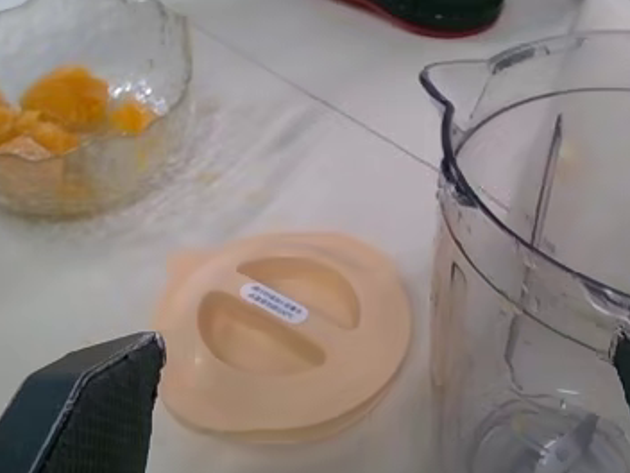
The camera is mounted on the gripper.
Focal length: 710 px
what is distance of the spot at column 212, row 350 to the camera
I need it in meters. 0.327
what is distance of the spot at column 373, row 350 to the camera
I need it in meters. 0.327
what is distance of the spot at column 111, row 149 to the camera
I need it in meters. 0.395
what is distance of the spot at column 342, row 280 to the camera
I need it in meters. 0.362
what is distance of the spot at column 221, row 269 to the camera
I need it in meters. 0.361
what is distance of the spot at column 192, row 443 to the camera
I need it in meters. 0.308
